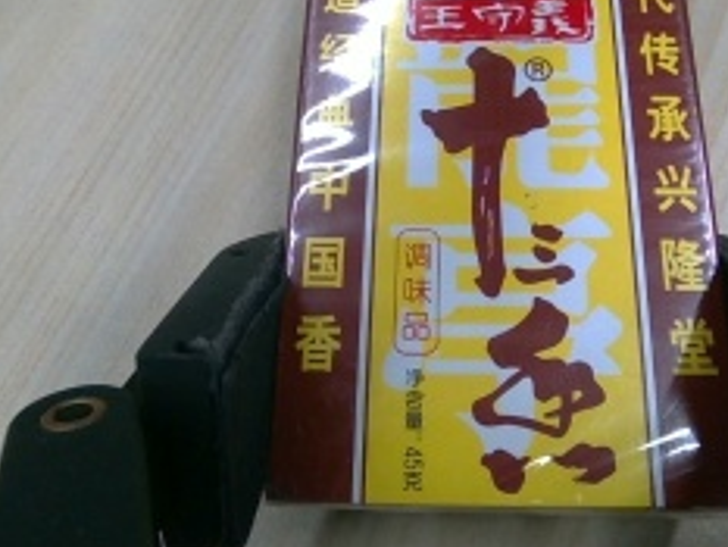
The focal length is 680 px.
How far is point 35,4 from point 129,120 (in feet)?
0.115

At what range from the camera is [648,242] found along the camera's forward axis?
0.078 m

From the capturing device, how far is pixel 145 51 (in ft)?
0.441

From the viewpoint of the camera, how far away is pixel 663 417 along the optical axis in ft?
0.238

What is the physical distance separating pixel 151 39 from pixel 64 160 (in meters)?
0.029

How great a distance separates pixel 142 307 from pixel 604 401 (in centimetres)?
7.9

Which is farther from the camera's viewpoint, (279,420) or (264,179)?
(264,179)

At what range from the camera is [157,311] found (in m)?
0.119

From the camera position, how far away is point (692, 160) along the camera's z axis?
0.087 m

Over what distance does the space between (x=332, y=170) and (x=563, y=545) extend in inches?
2.57

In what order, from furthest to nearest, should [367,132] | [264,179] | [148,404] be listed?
1. [264,179]
2. [367,132]
3. [148,404]

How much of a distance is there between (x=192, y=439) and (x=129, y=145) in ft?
0.258

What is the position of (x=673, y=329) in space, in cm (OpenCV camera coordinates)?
(3.6, 0.6, 7.5)

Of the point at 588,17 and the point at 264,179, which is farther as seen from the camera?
the point at 264,179

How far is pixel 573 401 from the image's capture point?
76 mm

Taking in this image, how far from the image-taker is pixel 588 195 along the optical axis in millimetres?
80

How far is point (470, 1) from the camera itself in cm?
9.0

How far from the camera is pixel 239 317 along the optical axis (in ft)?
0.233

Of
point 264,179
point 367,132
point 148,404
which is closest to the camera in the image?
point 148,404

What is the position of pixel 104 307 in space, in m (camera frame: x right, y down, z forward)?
(-0.044, 0.006, 0.121)

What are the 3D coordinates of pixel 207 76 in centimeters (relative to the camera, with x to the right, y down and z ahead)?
(-2.9, -3.8, 13.1)

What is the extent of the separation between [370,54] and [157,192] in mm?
54
